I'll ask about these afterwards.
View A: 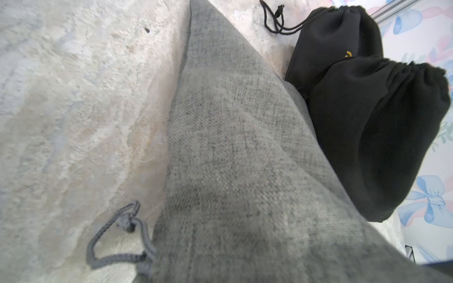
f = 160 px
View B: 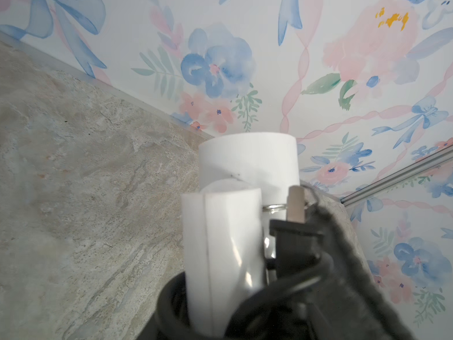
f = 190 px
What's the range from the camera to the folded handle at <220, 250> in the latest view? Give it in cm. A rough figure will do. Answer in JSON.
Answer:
{"estimate_cm": 7}
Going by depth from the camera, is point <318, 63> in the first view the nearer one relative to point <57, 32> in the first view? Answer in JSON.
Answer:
{"estimate": false}
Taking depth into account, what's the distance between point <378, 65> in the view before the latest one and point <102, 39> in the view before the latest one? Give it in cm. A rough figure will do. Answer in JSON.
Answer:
{"estimate_cm": 27}
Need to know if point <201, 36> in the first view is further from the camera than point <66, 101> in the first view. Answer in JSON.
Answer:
{"estimate": true}
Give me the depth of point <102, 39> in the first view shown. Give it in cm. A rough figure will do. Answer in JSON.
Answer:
{"estimate_cm": 13}
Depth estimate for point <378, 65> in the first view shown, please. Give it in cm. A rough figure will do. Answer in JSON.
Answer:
{"estimate_cm": 17}
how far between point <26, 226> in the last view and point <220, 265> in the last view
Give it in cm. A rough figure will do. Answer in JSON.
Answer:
{"estimate_cm": 29}
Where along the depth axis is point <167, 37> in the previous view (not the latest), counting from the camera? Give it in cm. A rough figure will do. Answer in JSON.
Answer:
{"estimate_cm": 16}
